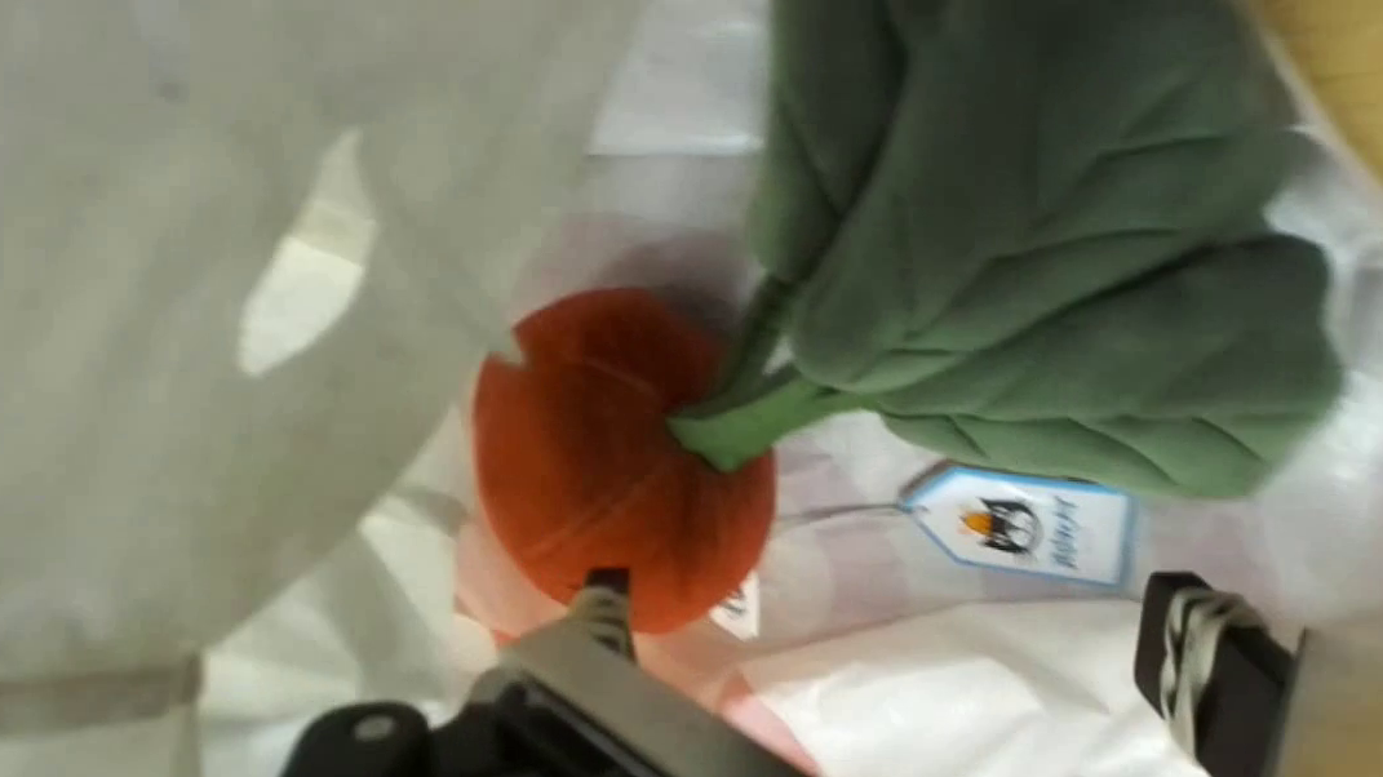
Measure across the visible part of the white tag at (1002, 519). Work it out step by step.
Actual size ≈ 4.9 cm
Opposite edges: (902, 504), (1130, 539)
Size in pixels = √((1130 − 902)² + (539 − 504)²) = 231 px
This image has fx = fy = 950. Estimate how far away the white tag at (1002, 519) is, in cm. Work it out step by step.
Depth = focal length × actual size ÷ size in pixels = 950 × 4.9 ÷ 231 = 20.2 cm
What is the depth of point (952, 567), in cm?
23.0
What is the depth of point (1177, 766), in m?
0.220
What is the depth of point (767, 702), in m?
0.260
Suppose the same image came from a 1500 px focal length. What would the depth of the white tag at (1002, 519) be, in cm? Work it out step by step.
Depth = focal length × actual size ÷ size in pixels = 1500 × 4.9 ÷ 231 = 31.8 cm
